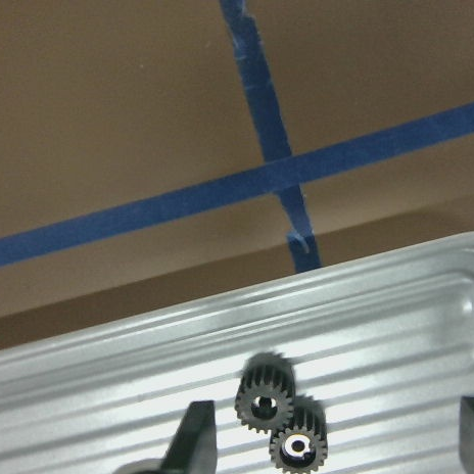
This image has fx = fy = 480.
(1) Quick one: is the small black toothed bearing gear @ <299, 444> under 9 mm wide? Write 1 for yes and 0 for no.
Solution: 0
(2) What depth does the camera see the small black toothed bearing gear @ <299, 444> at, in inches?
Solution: Roughly 6.9 in from the viewpoint.
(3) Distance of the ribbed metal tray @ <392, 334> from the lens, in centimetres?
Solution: About 17.6 cm.
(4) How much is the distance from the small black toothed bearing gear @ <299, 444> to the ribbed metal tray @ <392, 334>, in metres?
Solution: About 0.053 m apart.
